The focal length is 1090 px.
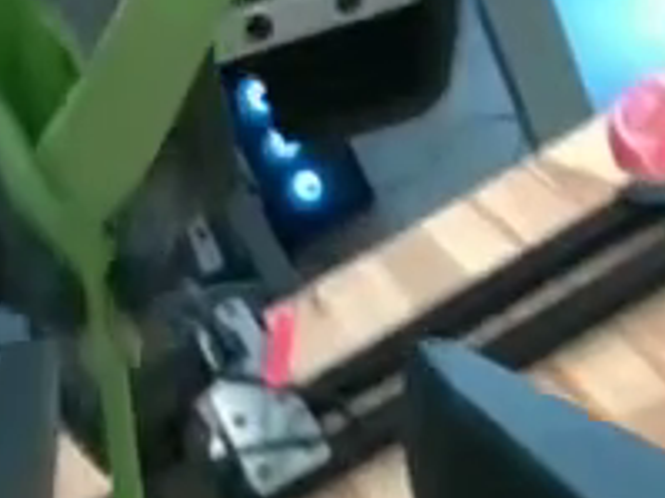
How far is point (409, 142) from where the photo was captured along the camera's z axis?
8.286 ft

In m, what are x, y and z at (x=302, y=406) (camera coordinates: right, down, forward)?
(-0.021, 0.095, 0.675)

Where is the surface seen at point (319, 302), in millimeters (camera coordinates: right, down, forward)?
(-13, 38, 794)

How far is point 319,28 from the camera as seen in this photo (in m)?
0.223

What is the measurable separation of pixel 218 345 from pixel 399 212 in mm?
1588

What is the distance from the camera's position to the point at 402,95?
0.244 m

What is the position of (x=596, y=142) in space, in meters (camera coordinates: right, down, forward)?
(0.183, -0.077, 0.810)

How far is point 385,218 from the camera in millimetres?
2323

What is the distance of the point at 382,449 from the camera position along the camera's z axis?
2.158 ft

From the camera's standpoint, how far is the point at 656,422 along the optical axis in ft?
1.970

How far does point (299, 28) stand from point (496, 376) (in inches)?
5.32

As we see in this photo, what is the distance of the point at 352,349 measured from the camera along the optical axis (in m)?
0.730

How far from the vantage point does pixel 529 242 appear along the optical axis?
746mm

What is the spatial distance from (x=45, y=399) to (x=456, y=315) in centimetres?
61.7

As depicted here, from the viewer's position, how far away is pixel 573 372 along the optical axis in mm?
650
